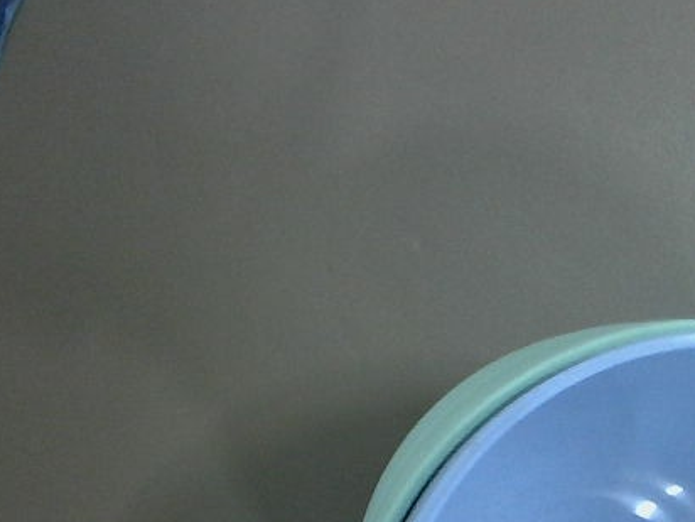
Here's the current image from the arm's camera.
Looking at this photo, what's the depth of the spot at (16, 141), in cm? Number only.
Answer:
23
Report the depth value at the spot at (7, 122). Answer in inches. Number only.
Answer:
9
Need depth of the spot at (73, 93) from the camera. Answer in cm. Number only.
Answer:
23
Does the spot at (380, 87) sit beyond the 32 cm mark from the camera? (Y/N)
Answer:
N
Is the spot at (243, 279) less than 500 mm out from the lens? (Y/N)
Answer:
Y
